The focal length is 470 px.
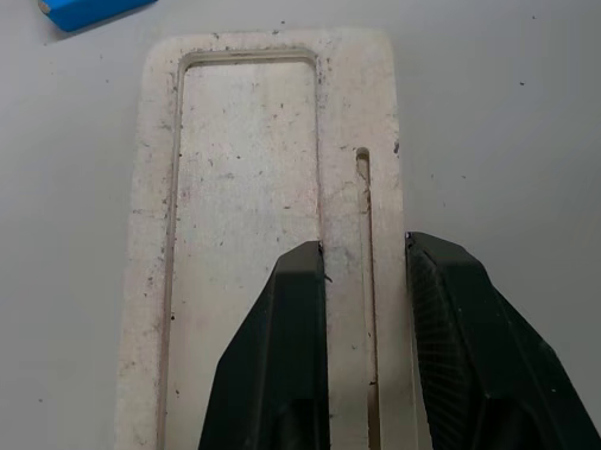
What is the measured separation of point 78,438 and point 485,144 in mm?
109

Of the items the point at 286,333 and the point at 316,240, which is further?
the point at 316,240

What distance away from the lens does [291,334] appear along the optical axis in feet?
0.23

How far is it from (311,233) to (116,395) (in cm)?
5.4

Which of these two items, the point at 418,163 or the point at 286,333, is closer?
the point at 286,333

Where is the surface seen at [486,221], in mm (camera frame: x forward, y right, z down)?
(100, 40, -1)

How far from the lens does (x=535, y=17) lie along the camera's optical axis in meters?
0.11

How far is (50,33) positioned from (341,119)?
0.09m

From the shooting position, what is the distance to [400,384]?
0.09 m

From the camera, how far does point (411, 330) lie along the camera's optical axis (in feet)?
0.30

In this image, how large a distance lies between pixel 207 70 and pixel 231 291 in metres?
0.05

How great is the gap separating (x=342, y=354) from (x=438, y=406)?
0.02 m

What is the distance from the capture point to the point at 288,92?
0.365 feet

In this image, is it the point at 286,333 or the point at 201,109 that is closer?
the point at 286,333

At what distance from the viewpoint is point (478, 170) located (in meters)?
0.10

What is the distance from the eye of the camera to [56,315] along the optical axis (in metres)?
0.11

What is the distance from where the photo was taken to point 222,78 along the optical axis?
0.376 ft

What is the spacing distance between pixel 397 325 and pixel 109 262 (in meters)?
0.07

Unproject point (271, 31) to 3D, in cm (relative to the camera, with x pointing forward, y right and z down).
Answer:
(11.4, -0.7, -4.7)

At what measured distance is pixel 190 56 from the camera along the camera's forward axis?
0.380ft

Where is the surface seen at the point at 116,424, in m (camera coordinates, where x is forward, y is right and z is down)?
(0.098, -0.038, 0.041)
